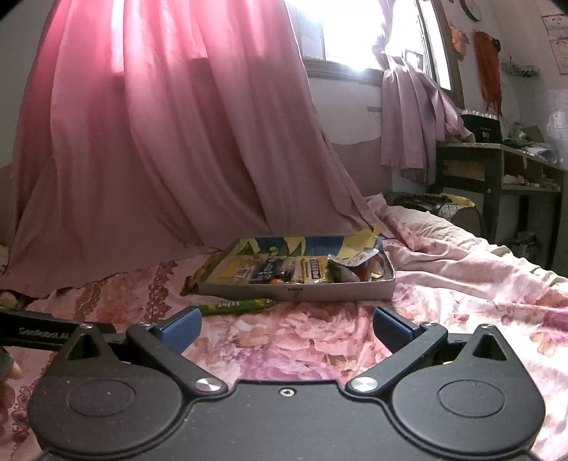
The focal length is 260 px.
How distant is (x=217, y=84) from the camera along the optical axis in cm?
63.3

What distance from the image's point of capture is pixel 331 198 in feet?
2.589

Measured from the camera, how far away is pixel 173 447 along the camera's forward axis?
0.116ft

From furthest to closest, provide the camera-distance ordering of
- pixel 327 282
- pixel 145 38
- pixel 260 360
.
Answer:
pixel 145 38 > pixel 327 282 > pixel 260 360

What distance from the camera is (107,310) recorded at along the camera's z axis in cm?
41.5

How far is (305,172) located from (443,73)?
1000mm

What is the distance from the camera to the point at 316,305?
430 millimetres

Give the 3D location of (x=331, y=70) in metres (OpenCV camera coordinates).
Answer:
(0.160, -0.630, 0.803)

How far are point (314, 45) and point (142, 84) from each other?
0.643 metres

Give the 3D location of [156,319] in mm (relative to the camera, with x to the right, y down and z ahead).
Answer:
(-222, 128, 402)

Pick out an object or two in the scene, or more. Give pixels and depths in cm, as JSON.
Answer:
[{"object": "pink curtain", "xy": [160, 141], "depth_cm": 60.3}, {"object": "yellow bar", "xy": [315, 271], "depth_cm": 47.3}, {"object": "dark packet", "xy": [267, 271], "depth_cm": 51.0}, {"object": "green sausage stick", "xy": [235, 307], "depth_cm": 42.3}, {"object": "dark desk", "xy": [497, 170], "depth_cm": 67.0}, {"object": "shallow cardboard box", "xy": [298, 290], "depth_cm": 43.5}]

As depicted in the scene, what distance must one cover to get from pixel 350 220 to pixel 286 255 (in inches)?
9.97

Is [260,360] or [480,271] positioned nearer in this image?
[260,360]

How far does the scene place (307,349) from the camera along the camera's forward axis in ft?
1.116

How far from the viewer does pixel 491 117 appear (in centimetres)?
75.9

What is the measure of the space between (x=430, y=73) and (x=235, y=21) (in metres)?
0.981

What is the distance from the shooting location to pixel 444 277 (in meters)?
0.445

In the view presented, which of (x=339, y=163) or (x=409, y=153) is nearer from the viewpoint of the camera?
(x=339, y=163)
